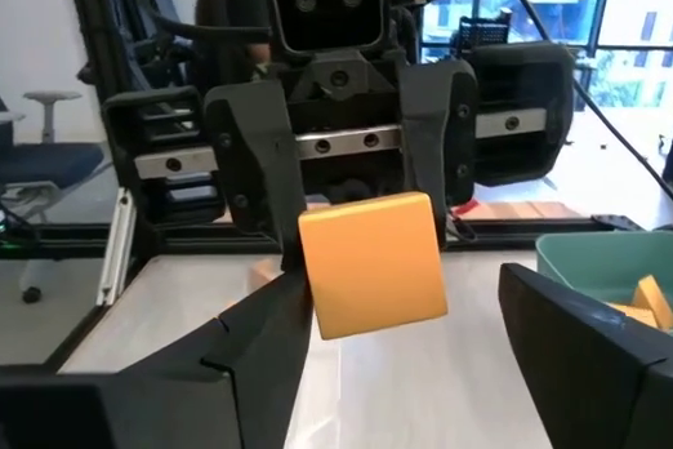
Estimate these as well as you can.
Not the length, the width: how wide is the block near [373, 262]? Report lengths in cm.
3.0

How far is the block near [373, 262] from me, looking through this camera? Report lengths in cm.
9.3

